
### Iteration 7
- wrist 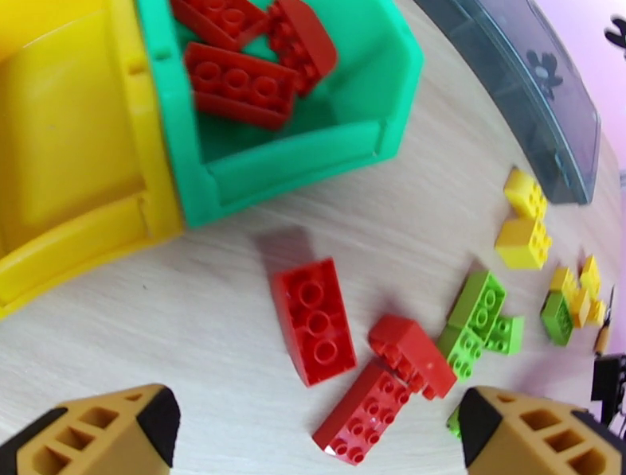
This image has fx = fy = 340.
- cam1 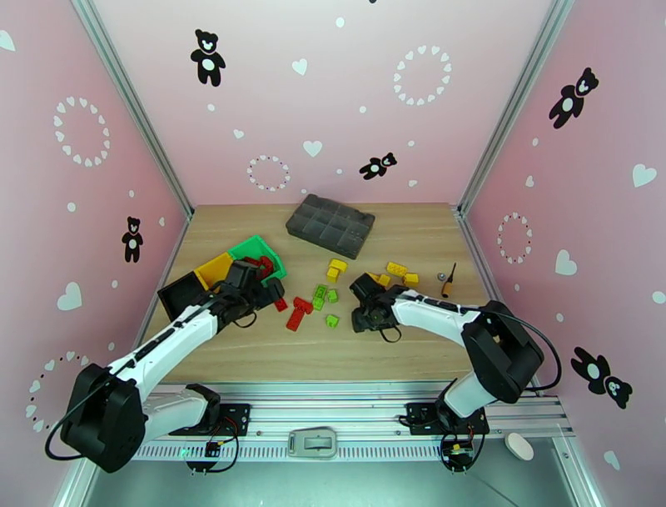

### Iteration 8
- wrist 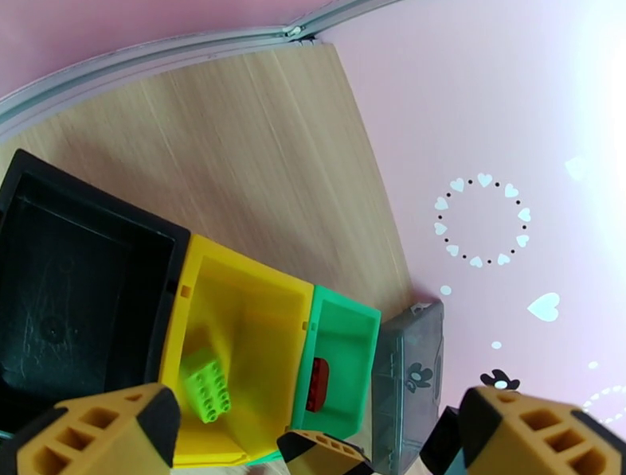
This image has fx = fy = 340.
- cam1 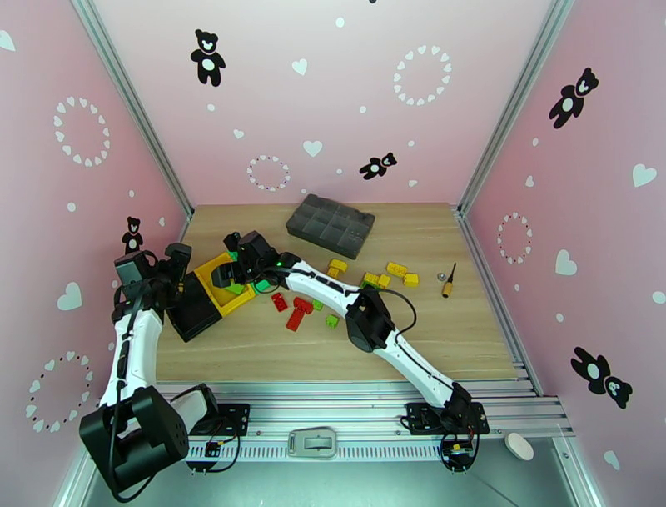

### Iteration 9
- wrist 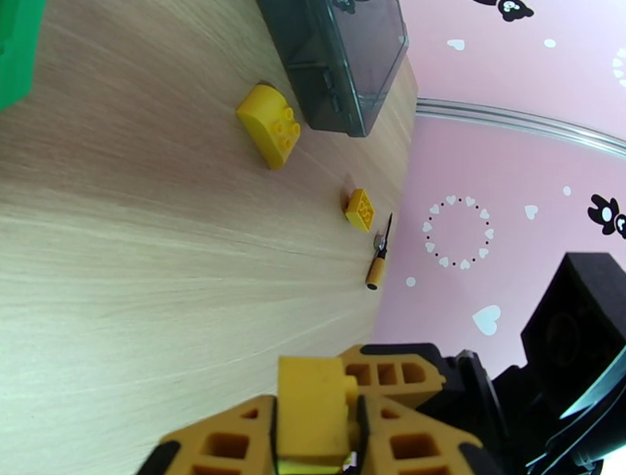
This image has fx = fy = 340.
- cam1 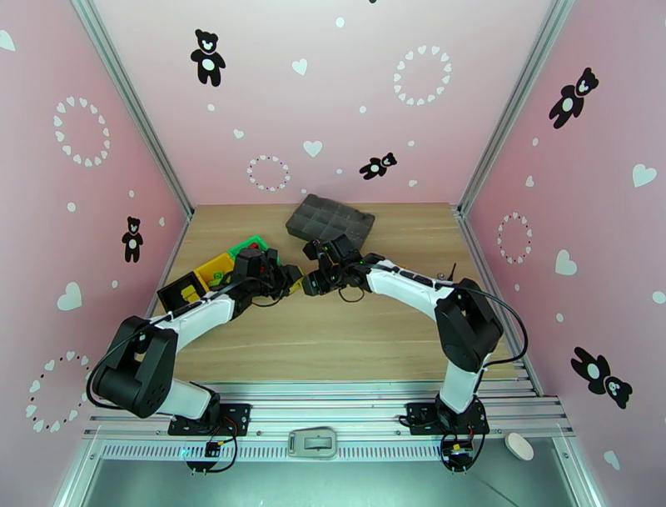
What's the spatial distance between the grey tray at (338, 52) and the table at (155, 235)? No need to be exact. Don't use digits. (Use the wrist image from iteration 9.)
One hundred seventy-three millimetres
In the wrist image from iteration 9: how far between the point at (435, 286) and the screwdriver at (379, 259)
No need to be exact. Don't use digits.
Two hundred thirty-five millimetres
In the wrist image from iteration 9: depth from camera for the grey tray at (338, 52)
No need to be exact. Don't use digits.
Two hundred eleven millimetres
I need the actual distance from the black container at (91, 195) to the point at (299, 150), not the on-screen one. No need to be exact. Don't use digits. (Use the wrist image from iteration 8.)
Two hundred eighty millimetres
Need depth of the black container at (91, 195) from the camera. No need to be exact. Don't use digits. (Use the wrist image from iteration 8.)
One hundred forty-one millimetres
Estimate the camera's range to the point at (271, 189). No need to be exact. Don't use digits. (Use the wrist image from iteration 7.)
One hundred fifty millimetres
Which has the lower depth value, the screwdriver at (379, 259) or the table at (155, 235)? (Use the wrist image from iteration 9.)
The table
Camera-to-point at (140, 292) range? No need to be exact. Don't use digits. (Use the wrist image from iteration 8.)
One hundred ninety-one millimetres
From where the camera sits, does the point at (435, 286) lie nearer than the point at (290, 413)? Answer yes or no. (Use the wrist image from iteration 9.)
No
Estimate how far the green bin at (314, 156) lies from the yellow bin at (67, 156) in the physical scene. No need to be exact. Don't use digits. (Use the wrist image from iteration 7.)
One hundred thirty-five millimetres
